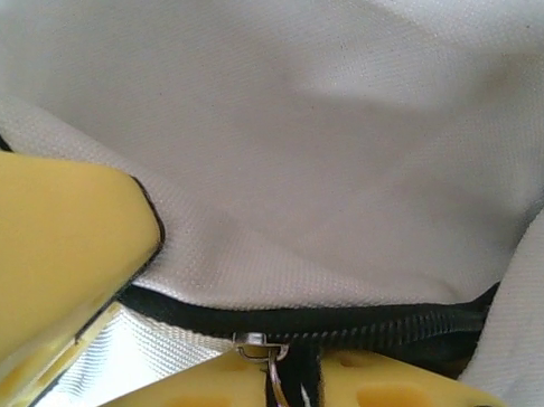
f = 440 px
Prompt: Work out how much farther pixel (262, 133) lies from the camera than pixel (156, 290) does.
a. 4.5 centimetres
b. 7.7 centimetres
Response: b. 7.7 centimetres

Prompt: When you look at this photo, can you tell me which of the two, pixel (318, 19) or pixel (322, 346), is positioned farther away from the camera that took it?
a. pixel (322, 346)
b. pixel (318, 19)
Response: b. pixel (318, 19)

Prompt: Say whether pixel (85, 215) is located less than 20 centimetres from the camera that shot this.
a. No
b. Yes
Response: b. Yes

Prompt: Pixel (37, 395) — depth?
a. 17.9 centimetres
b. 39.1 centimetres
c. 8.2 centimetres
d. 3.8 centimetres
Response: c. 8.2 centimetres

